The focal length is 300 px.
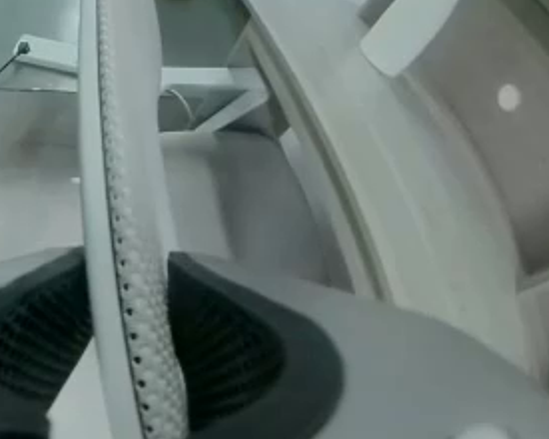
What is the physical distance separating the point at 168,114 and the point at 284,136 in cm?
36.9

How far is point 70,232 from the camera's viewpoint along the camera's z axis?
31.07 inches

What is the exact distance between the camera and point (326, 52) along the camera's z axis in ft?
1.526

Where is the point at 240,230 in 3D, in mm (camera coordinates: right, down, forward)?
(-85, 29, 817)

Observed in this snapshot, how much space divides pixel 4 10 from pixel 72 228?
800mm

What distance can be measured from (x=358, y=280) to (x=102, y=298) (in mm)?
378

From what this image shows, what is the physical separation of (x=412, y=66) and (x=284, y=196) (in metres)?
0.451

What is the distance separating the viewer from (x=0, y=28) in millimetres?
522

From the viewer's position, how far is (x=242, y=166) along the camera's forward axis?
86.4 centimetres

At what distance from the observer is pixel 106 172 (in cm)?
9.5

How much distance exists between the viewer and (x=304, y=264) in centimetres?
86.6

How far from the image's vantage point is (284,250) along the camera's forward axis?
33.77 inches

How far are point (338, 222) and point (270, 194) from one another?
450 millimetres

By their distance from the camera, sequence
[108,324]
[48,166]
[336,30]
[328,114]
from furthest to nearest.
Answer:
[48,166], [336,30], [328,114], [108,324]

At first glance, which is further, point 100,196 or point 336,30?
point 336,30

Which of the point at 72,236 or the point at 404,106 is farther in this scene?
the point at 72,236

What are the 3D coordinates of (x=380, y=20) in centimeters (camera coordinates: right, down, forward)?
(22.2, -33.1, 50.3)

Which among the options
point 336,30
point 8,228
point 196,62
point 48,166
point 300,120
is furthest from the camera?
point 196,62

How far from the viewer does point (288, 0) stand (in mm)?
487

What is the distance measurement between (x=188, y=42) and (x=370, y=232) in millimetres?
931

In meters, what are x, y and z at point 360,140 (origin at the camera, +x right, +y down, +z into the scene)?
(0.114, -0.095, 0.410)

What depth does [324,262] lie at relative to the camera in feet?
2.900
